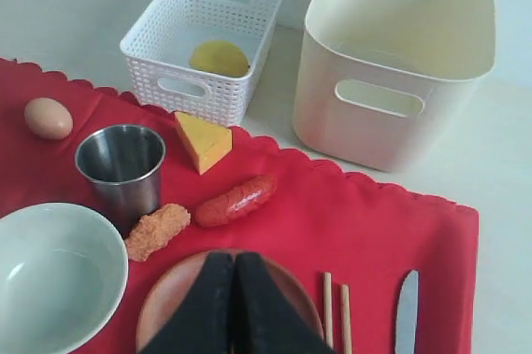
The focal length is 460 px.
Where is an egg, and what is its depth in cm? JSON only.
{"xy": [49, 120], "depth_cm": 49.5}
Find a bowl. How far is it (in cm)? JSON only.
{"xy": [38, 283], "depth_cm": 39.4}
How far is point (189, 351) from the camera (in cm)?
7.3
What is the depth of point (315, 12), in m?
0.48
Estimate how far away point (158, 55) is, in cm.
59.5
